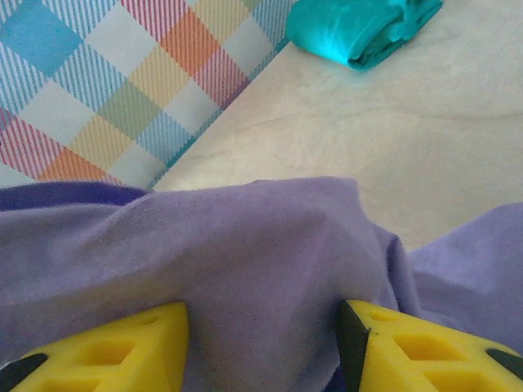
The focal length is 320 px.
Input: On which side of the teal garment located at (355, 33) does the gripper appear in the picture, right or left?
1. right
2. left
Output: 2. left
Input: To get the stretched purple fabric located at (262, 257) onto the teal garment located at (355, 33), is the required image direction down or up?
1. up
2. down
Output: 1. up
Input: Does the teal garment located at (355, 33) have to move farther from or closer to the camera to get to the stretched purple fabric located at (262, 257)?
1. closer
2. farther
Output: 1. closer
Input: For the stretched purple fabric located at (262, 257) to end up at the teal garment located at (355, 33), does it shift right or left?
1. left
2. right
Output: 2. right
